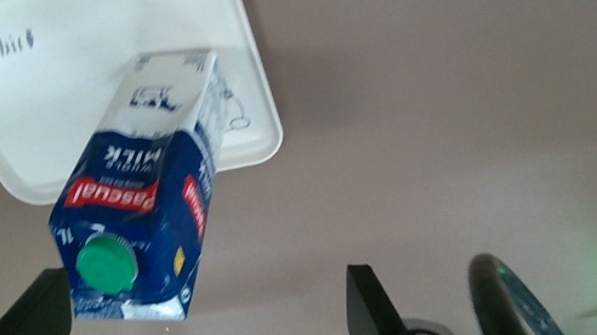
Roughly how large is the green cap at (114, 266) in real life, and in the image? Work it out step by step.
Actual span ≈ 3.1 cm
Edge pixels: (82, 250), (135, 277)
Apparent span = √((135 − 82)² + (277 − 250)²) = 59 px
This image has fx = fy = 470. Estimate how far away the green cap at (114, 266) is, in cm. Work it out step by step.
Depth = focal length × actual span / apparent span = 470 × 3.1 / 59 = 24.7 cm
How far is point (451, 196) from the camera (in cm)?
46.8
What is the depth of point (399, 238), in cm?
50.5
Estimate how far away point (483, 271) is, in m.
0.12
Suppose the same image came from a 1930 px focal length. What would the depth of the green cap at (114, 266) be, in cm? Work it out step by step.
Depth = focal length × actual span / apparent span = 1930 × 3.1 / 59 = 101.4 cm
